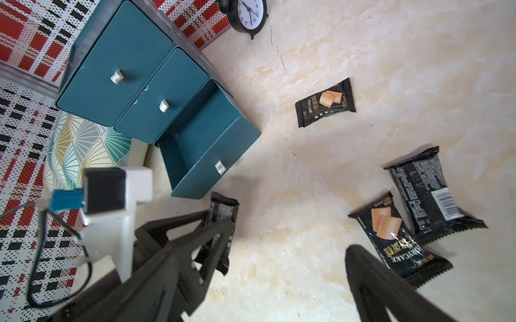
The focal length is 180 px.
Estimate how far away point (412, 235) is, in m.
0.180
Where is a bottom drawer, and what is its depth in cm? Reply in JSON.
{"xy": [210, 134], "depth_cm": 40.8}
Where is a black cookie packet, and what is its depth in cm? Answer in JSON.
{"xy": [332, 101], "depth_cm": 26.6}
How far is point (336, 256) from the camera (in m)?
0.224
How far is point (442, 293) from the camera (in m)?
0.172
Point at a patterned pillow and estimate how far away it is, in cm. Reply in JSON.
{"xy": [86, 144], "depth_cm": 41.3}
